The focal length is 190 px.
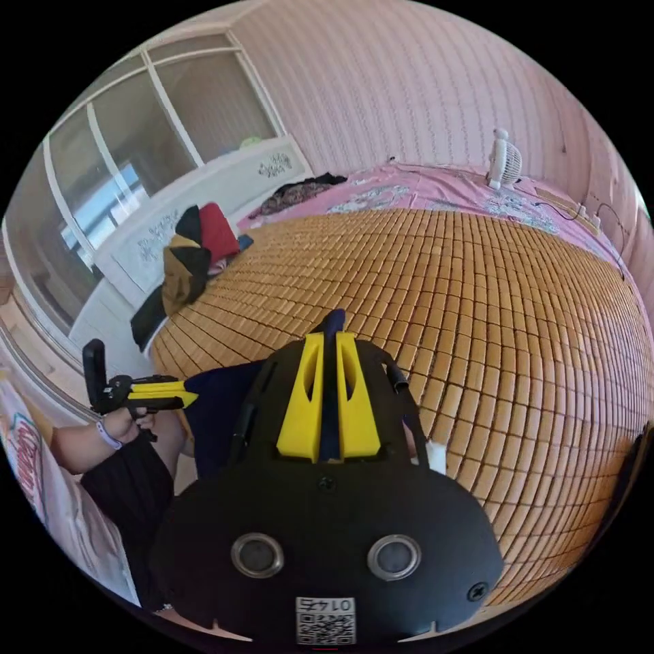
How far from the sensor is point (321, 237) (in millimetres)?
532

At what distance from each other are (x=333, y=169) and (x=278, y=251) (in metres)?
1.443

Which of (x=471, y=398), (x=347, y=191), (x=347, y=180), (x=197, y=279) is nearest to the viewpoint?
(x=471, y=398)

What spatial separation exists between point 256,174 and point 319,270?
1330 millimetres

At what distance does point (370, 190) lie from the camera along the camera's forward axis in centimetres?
73.6

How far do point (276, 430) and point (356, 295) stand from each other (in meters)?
0.299

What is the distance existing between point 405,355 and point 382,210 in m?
0.530

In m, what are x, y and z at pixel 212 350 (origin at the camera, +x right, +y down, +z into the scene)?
(-0.261, 0.038, 0.384)

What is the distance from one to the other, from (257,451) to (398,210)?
2.184ft

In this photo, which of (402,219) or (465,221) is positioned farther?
(402,219)

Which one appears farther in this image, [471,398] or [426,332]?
[426,332]

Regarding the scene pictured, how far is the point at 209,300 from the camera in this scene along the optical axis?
1.775 ft

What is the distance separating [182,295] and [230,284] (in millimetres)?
221

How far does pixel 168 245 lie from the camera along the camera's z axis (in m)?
0.605

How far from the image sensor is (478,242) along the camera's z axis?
31.7cm

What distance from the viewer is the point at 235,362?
0.337m

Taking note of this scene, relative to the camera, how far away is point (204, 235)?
59.8 cm

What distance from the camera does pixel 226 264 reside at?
657 mm

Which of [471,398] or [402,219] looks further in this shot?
[402,219]

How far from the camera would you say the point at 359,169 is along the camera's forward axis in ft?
3.918

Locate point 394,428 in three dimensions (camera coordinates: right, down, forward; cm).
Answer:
(2.4, 3.5, 6.3)

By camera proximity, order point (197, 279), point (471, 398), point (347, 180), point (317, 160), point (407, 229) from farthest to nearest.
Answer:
point (317, 160) → point (347, 180) → point (197, 279) → point (407, 229) → point (471, 398)

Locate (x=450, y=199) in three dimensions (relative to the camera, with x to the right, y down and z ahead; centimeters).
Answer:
(41.5, -45.3, 47.6)
